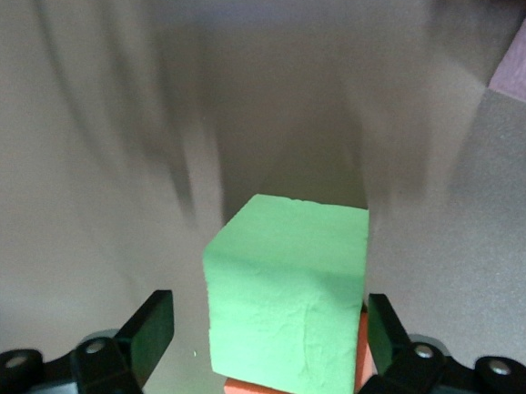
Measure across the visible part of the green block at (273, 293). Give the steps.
Physical size ≈ 5.8 cm
Opposite edges: (208, 287), (361, 302)
Apparent size = √((361 − 208)² + (302 − 287)²) = 154 px
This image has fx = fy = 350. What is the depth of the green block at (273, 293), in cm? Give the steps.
Depth = focal length × physical size ÷ apparent size = 350 × 5.8 ÷ 154 = 13.2 cm
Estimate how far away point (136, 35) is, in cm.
17.6
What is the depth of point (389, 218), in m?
0.17
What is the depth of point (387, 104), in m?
0.15
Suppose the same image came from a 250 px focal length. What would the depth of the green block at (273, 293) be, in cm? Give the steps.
Depth = focal length × physical size ÷ apparent size = 250 × 5.8 ÷ 154 = 9.4 cm
